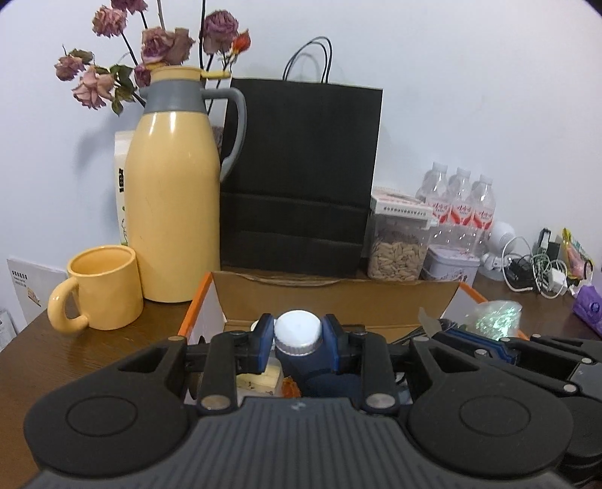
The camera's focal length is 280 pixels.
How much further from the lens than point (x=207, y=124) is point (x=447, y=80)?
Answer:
~13.1 cm.
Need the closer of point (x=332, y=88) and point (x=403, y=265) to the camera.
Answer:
Point (x=332, y=88).
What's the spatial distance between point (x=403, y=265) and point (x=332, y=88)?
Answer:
~32.3 cm.
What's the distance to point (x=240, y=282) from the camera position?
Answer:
~30.8 cm.
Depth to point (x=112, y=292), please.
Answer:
~26.7 cm.
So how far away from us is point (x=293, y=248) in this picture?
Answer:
~47.9 cm.
